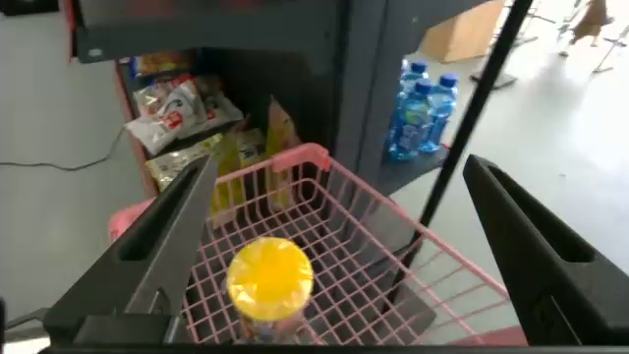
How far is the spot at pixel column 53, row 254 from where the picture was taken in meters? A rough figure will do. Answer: Approx. 1.1 m.
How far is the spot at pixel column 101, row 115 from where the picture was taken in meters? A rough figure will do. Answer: Approx. 1.7 m.
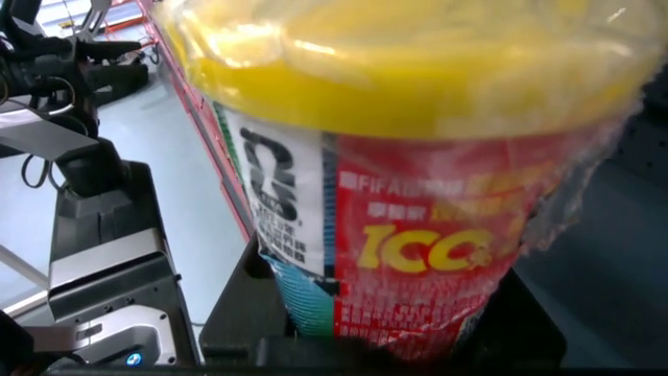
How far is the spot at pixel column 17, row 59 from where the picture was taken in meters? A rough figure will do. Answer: Approx. 0.4 m.
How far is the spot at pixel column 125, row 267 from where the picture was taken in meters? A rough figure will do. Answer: Approx. 0.4 m.
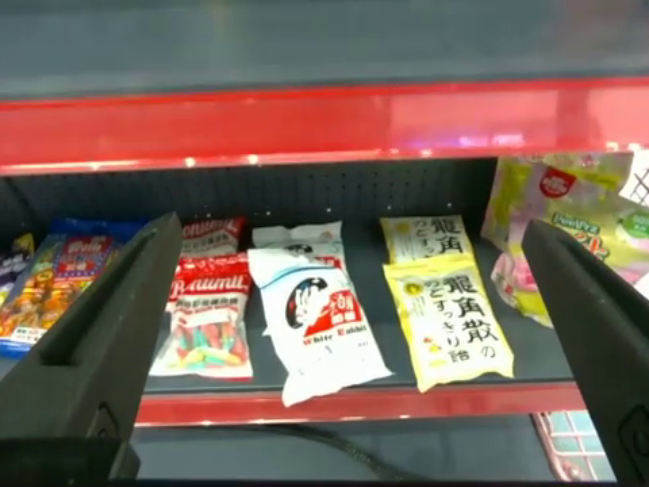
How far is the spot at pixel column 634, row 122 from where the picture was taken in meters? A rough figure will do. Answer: Approx. 0.2 m.
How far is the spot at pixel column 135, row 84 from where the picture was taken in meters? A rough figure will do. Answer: Approx. 0.2 m.
